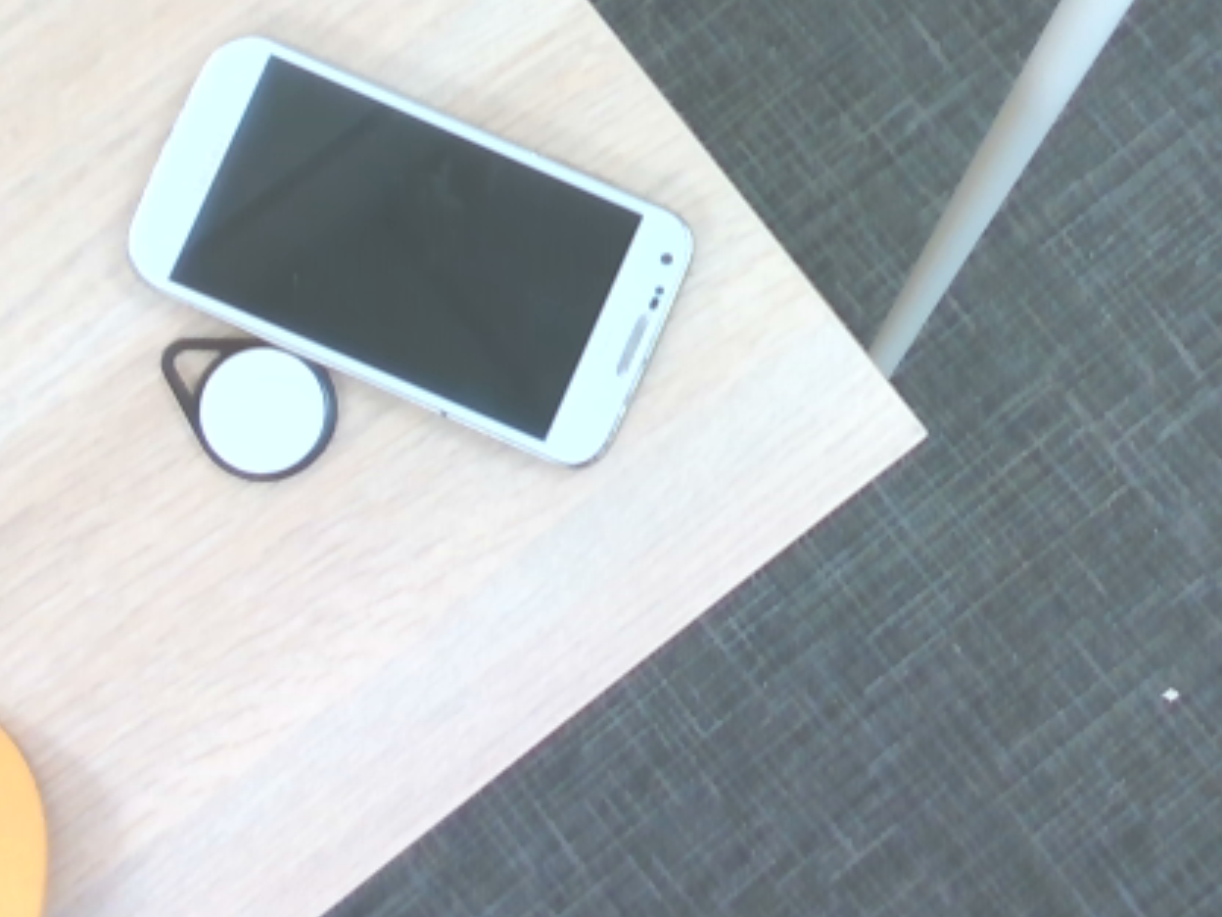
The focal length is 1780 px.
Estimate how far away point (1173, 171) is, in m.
1.132
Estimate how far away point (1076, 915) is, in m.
1.101
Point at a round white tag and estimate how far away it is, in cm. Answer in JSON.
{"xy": [265, 410], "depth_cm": 42.2}
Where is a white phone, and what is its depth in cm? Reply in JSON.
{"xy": [415, 251], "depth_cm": 42.1}
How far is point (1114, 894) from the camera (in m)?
1.102
